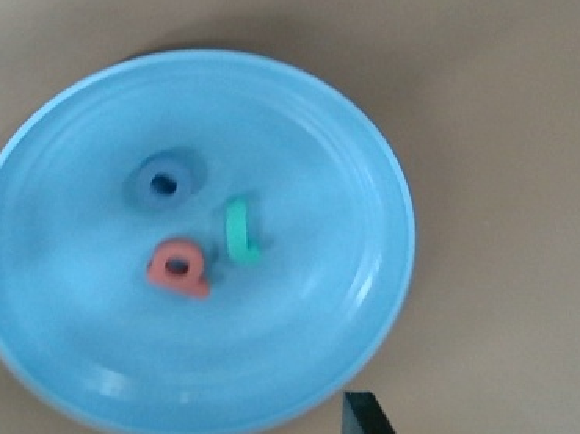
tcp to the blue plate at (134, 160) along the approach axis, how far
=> Something like 10.9 cm.
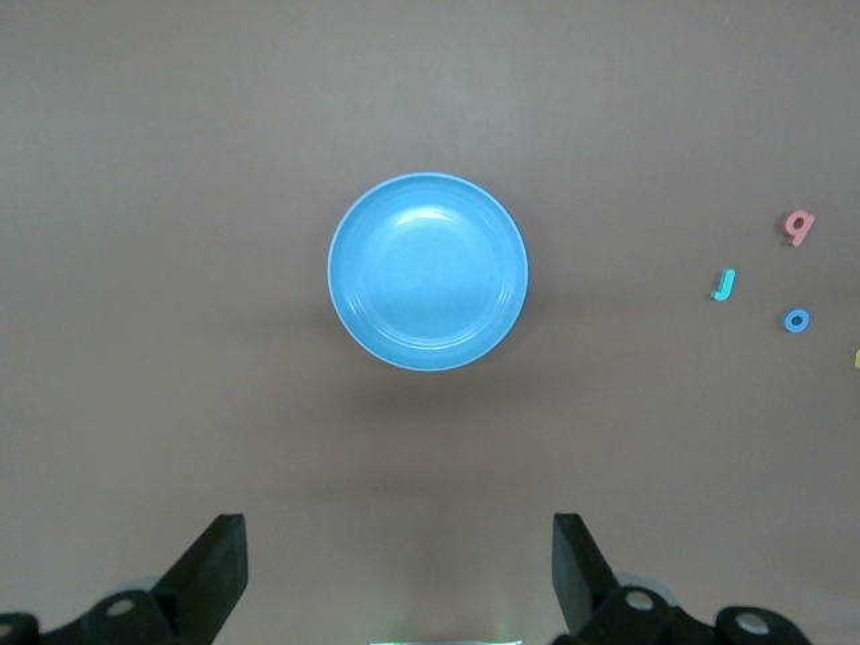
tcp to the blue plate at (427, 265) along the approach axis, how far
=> Something like 37.3 cm.
